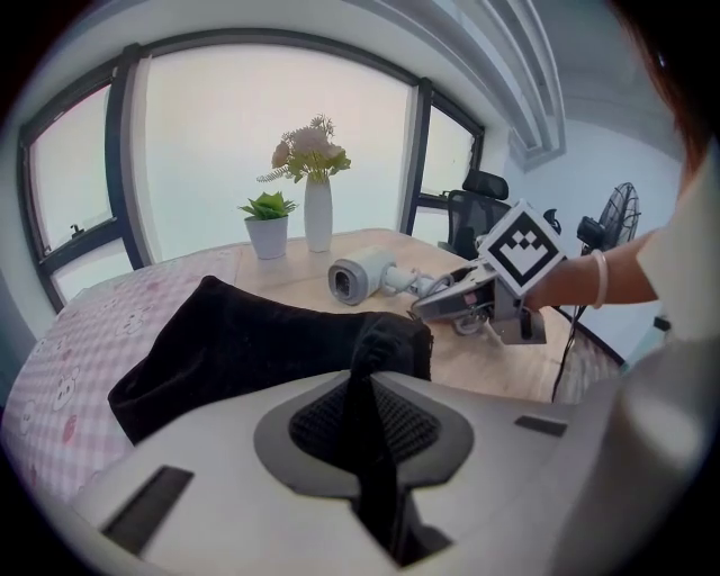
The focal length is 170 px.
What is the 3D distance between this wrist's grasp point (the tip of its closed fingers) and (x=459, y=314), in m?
0.15

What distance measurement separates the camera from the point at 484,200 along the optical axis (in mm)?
987

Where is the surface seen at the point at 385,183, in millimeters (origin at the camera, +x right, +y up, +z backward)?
(175, 720, -1074)

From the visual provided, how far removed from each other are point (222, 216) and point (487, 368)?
3.652ft

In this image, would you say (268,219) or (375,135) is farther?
(375,135)

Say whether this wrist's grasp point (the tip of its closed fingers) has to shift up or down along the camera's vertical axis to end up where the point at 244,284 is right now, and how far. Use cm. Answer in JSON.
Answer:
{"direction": "up", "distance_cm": 5.9}

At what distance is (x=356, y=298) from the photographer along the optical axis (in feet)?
0.83

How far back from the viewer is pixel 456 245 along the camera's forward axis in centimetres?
111.8

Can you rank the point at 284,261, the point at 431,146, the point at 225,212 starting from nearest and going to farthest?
1. the point at 284,261
2. the point at 225,212
3. the point at 431,146

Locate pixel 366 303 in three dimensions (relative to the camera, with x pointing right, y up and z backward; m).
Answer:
(0.010, -0.026, -0.274)

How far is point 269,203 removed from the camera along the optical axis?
0.32m

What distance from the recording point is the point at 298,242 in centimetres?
51.0

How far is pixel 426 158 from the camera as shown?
1.08 m

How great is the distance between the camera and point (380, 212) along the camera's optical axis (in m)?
1.17

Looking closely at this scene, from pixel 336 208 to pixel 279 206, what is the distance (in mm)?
726

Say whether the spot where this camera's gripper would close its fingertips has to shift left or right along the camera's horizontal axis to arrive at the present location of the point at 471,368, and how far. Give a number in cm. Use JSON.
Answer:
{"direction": "right", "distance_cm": 13.0}

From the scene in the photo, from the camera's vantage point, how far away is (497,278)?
0.15 meters

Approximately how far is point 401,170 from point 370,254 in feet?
3.83

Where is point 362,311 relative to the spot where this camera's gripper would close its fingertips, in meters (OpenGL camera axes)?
(-0.004, 0.017, -0.147)

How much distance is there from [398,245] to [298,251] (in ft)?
1.06

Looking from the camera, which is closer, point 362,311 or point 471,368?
point 471,368

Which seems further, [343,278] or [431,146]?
[431,146]

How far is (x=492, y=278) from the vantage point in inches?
6.06

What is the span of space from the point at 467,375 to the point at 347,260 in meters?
0.22

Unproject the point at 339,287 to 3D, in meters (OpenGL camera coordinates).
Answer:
(-0.033, -0.001, -0.263)

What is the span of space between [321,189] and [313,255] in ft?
0.55

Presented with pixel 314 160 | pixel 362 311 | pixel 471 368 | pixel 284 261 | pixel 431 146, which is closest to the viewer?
pixel 471 368
